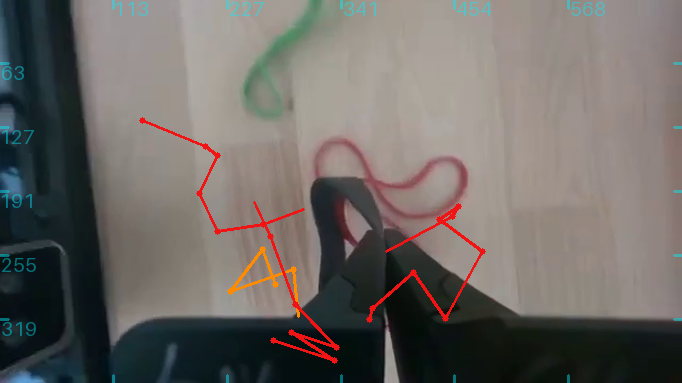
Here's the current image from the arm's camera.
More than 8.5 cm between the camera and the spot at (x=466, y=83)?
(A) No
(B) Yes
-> (B)
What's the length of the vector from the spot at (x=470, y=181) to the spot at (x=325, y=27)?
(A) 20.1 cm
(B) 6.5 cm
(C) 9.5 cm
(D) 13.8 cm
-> (C)
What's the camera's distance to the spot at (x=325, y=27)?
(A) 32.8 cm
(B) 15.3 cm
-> (B)
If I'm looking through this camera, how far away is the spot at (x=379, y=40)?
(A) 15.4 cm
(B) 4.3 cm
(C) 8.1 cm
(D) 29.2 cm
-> (A)
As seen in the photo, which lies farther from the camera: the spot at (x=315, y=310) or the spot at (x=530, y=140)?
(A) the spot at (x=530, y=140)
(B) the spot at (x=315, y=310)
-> (A)
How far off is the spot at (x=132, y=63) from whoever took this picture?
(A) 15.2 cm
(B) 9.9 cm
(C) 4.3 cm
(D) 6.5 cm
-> (A)
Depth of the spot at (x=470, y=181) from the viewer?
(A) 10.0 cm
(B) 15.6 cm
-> (B)
